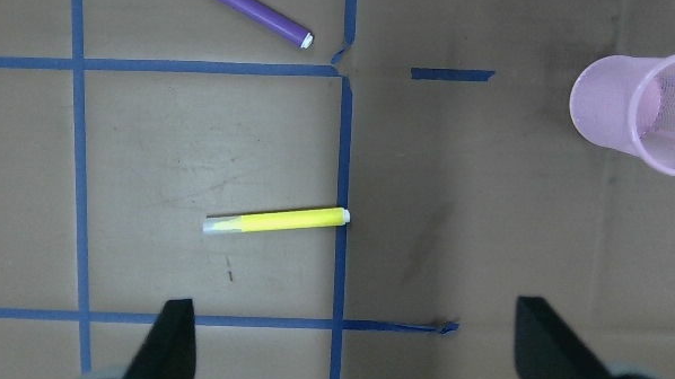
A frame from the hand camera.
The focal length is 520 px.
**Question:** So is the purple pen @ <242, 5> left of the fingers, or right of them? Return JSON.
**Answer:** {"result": "left"}

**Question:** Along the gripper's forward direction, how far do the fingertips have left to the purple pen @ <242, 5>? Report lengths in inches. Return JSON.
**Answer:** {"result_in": 12}

